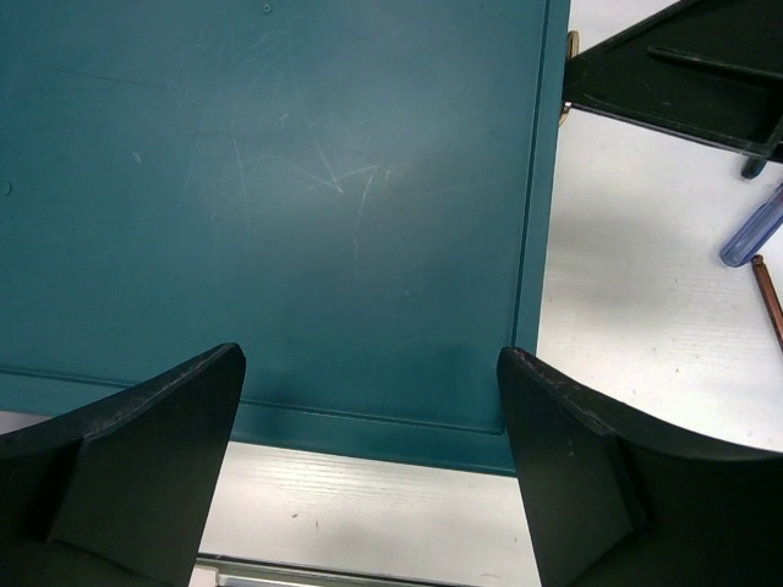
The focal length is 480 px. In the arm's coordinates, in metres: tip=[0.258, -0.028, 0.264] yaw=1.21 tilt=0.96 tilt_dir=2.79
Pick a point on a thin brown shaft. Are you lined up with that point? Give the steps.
Thin brown shaft: pixel (770, 297)
Spot straight below the gripper: (371, 354)
Offset right in the image ≈ 0.314 m
Offset up in the image ≈ 0.038 m
Image right, in the arm's axes = (cos(yaw), sin(yaw)) = (cos(1.21), sin(1.21)) = (0.353, 0.936)
Image up, in the arm's axes = (-sin(yaw), cos(yaw)) = (-0.936, 0.353)
Move = offset right × image right + offset up × image up = 0.314 × (0.353, 0.936) + 0.038 × (-0.936, 0.353) = (0.075, 0.307) m
Target = tip + move = (0.258, -0.028) + (0.075, 0.307) = (0.333, 0.279) m
Distance to move = √(0.075² + 0.307²) = 0.316 m
Lined up (within 0.02 m)? 0.316 ≥ 0.02, so no
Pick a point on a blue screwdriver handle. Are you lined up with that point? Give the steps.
Blue screwdriver handle: pixel (753, 225)
Spot straight below the gripper: (371, 354)
Offset right in the image ≈ 0.298 m
Offset up in the image ≈ 0.096 m
Image right, in the arm's axes = (cos(yaw), sin(yaw)) = (cos(1.21), sin(1.21)) = (0.353, 0.936)
Image up, in the arm's axes = (-sin(yaw), cos(yaw)) = (-0.936, 0.353)
Move = offset right × image right + offset up × image up = 0.298 × (0.353, 0.936) + 0.096 × (-0.936, 0.353) = (0.015, 0.313) m
Target = tip + move = (0.258, -0.028) + (0.015, 0.313) = (0.273, 0.285) m
Distance to move = √(0.015² + 0.313²) = 0.313 m
Lined up (within 0.02 m)? 0.313 ≥ 0.02, so no
